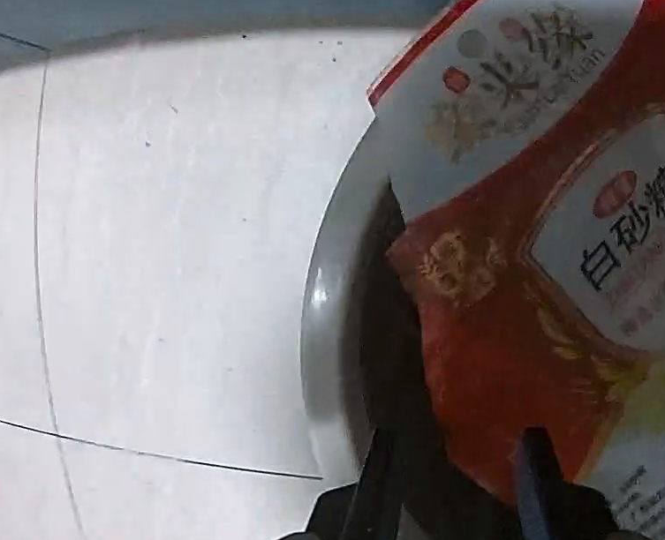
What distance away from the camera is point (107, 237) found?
1.529 feet

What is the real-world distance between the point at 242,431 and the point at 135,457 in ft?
0.442

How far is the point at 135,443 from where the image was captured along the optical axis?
1.637 feet

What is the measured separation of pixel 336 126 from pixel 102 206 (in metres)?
0.227

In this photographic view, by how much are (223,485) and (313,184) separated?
290mm

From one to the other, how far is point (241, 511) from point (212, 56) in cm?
40.6

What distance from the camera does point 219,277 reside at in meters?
0.444

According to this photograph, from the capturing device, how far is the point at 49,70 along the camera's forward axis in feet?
1.492

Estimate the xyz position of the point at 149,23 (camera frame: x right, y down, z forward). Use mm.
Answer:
(-138, -174, 345)

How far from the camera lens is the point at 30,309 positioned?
19.89 inches

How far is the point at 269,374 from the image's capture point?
0.448m

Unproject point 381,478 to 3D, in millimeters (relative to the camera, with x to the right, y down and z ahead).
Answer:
(8, 41, 101)

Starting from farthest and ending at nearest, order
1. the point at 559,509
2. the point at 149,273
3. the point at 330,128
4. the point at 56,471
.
the point at 56,471 > the point at 149,273 > the point at 330,128 > the point at 559,509

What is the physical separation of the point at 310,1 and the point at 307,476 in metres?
0.378

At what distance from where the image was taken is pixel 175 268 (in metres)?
0.453

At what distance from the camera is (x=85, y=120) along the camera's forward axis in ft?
1.487

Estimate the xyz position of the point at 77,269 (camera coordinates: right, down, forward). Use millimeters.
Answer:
(-248, -3, 481)

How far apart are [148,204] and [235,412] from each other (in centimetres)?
19.4

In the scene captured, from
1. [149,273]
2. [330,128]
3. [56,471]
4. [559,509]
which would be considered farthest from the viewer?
[56,471]

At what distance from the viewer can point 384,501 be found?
0.315 ft

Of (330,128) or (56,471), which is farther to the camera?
(56,471)

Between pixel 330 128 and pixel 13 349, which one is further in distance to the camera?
pixel 13 349

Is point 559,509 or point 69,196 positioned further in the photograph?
point 69,196
